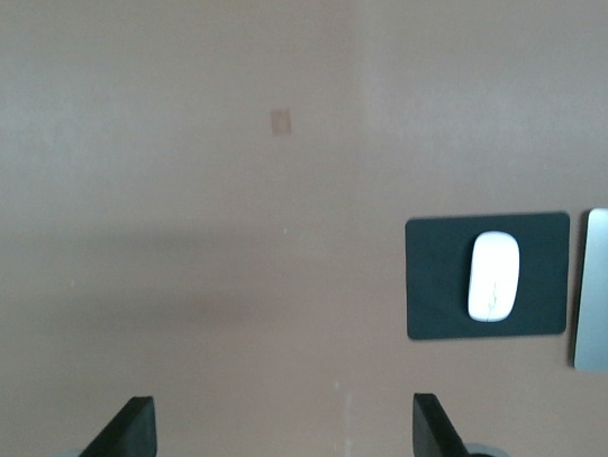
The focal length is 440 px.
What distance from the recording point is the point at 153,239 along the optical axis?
1.857 feet

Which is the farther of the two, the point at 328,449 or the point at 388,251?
the point at 328,449

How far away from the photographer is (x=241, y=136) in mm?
544

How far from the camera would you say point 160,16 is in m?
0.53

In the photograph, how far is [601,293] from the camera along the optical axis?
544 millimetres

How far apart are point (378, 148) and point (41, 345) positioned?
52.1 cm

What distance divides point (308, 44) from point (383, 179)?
186 millimetres

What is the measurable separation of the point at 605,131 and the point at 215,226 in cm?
49.6

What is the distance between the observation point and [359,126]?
0.54m

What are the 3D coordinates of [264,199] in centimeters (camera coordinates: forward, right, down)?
(55.2, -4.9, -3.6)

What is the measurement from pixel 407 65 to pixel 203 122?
25.6 cm

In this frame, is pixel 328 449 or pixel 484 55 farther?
pixel 328 449

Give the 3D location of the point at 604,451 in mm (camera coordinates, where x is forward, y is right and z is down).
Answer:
(575, 410, 305)

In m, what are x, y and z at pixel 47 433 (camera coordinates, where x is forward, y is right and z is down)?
(0.611, -0.362, 0.290)

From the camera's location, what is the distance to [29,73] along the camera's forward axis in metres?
0.55

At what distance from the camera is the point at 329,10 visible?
0.52 m

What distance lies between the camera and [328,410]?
0.59m

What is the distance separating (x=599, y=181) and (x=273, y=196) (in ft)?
1.33

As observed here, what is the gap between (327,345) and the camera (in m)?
0.57

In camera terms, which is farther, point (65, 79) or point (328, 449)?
point (328, 449)

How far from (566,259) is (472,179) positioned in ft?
0.53

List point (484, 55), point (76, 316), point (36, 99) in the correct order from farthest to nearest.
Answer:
point (76, 316) → point (36, 99) → point (484, 55)

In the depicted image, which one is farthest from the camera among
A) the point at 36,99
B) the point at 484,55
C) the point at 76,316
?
the point at 76,316
